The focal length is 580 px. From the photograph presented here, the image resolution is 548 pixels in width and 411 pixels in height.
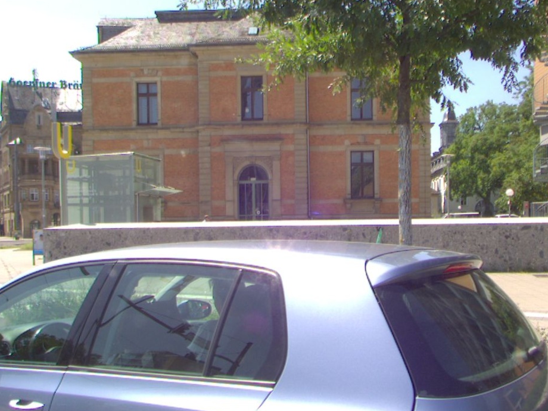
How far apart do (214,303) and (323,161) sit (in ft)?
100

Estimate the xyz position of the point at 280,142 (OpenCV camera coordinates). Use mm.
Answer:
(388, -3332, 32550)

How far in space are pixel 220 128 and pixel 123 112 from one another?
5987 mm

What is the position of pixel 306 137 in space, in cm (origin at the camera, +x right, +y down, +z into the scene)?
(180, -363, 3270)

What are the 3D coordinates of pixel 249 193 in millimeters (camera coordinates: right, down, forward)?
(-1619, -762, 39057)

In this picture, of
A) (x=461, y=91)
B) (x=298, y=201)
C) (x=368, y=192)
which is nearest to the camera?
(x=461, y=91)

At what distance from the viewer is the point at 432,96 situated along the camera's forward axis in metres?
5.36

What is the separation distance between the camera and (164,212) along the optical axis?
33939 millimetres

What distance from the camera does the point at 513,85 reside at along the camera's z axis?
5045 millimetres

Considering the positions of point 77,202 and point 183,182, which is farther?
point 183,182

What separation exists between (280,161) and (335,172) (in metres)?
3.19

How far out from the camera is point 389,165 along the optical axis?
3303 cm

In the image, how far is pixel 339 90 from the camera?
5.09 m

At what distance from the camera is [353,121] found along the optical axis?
109 feet

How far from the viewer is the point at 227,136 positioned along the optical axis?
33.1m

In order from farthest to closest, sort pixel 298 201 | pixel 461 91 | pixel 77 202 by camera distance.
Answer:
pixel 298 201 → pixel 77 202 → pixel 461 91

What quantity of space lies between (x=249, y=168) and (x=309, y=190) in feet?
23.0

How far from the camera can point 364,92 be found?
5.47 meters

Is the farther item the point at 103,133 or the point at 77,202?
the point at 103,133

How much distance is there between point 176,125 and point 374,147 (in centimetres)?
1145

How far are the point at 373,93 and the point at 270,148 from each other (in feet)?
91.3

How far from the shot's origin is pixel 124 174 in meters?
24.9

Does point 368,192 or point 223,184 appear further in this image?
point 368,192
